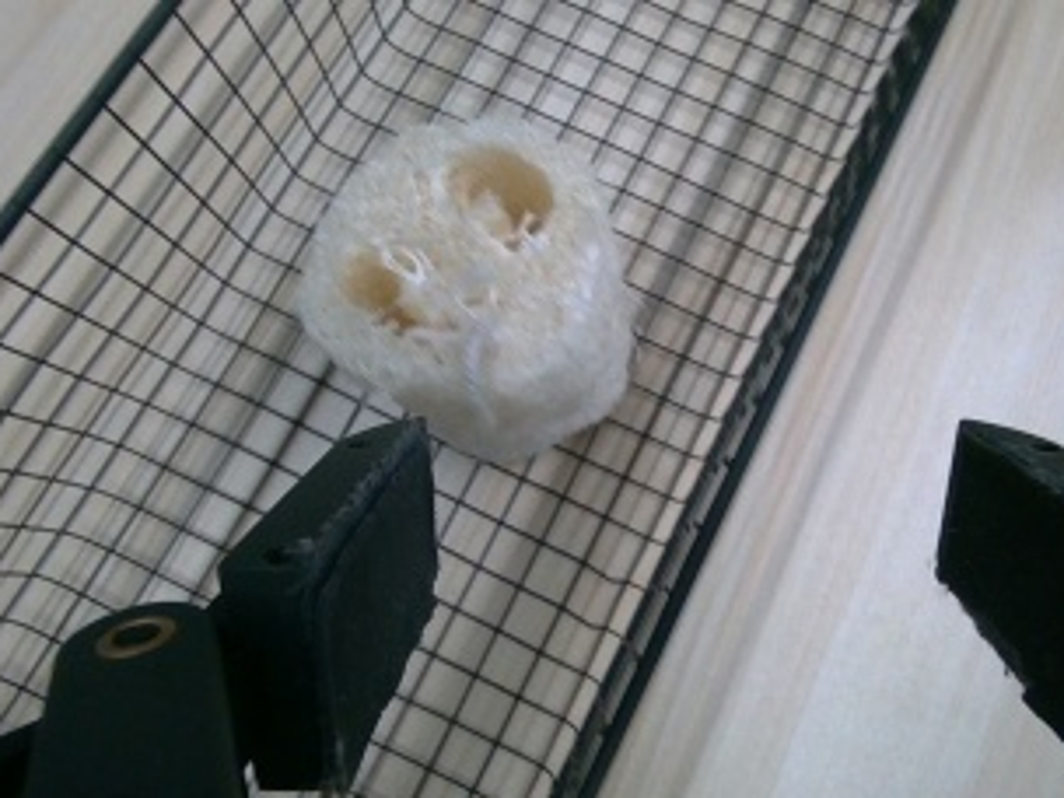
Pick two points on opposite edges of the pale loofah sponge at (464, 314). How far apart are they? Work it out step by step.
Real size ≈ 5.6 cm
Edge pixels: (403, 401), (576, 159)
Size in the image = √((576 − 403)² + (401 − 159)²) = 297 px
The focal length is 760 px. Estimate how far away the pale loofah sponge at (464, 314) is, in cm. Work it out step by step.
Depth = focal length × real size / size in the image = 760 × 5.6 / 297 = 14.3 cm
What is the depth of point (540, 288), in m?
0.136
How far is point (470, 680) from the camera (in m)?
0.202
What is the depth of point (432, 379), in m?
0.132
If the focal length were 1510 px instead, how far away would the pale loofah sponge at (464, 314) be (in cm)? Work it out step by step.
Depth = focal length × real size / size in the image = 1510 × 5.6 / 297 = 28.5 cm
